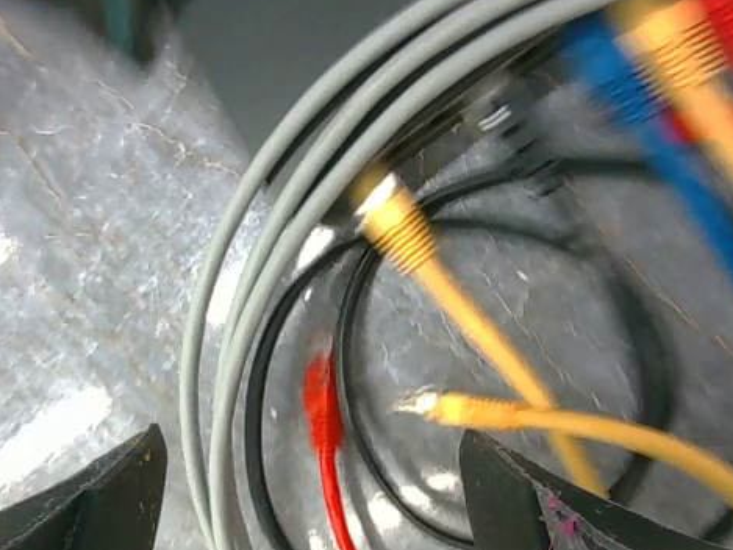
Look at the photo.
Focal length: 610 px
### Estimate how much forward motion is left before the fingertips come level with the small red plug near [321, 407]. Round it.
~5 cm

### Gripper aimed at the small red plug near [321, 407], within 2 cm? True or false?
False

